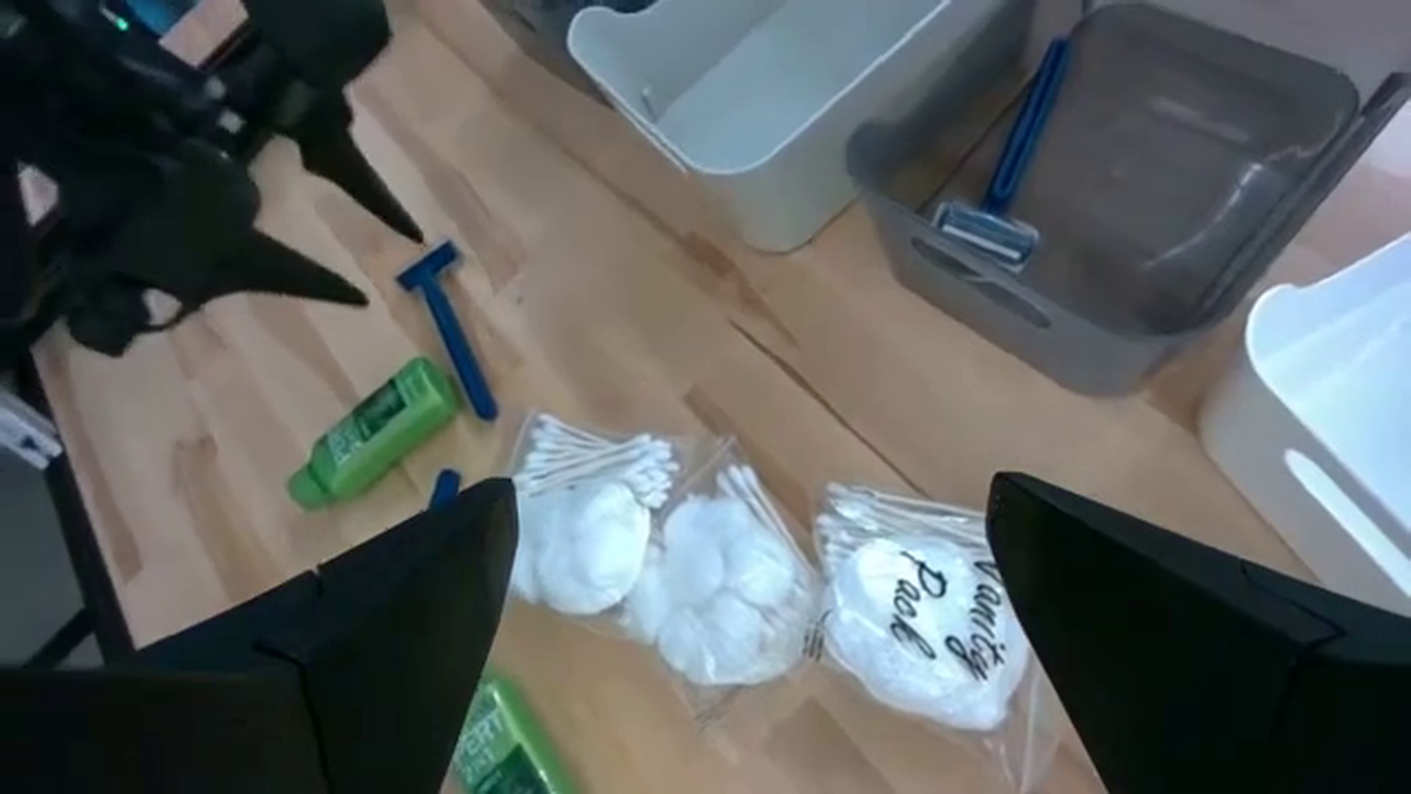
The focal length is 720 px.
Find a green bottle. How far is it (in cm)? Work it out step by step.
Pixel: (393, 420)
Opposite edges: (298, 501), (447, 377)
Span in pixels = √((447 - 298)² + (501 - 377)²) = 194 px
Physical span ≈ 10.3 cm
Depth = focal length · physical span / span in pixels = 720 · 10.3 / 194 = 38.2 cm
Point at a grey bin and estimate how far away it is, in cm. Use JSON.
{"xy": [1207, 135], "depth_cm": 30.5}
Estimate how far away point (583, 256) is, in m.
0.39
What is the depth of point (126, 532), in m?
0.43
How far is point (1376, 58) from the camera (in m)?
0.28
